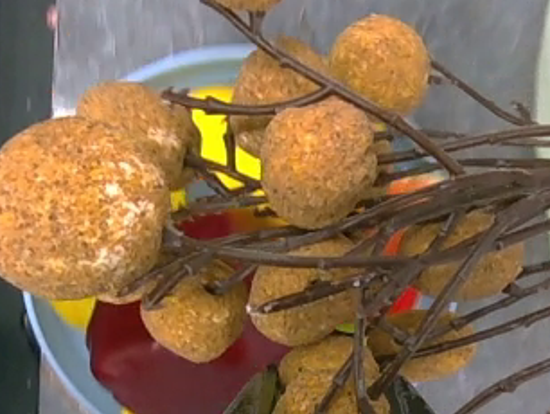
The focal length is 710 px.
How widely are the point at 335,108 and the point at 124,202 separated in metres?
0.043

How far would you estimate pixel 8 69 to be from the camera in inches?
13.16

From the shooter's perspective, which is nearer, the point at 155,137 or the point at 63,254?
the point at 63,254

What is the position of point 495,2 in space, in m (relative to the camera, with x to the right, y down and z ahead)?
(0.101, -0.093, 0.326)

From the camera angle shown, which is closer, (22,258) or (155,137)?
(22,258)

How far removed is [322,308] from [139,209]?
39 mm

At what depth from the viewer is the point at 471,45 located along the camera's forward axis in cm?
33.0

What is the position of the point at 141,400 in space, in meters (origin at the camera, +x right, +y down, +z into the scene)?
(-0.048, 0.069, 0.250)

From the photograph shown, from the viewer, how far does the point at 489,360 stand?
366mm

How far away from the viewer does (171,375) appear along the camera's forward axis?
24.4cm

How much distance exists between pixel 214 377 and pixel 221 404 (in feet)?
0.043

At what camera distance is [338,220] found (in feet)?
0.418

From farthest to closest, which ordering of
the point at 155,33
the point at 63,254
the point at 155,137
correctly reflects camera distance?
1. the point at 155,33
2. the point at 155,137
3. the point at 63,254

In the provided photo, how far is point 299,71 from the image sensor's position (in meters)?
0.141

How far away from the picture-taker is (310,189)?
12.5 centimetres

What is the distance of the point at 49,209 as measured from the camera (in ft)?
0.353

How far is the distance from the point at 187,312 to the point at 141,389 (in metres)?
0.119

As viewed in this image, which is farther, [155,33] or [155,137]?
[155,33]

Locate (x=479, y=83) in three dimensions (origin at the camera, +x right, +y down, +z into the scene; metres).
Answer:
(0.097, -0.058, 0.334)

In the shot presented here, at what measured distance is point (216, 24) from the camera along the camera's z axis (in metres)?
0.325

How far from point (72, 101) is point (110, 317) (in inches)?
4.61

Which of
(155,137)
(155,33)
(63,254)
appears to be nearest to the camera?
(63,254)
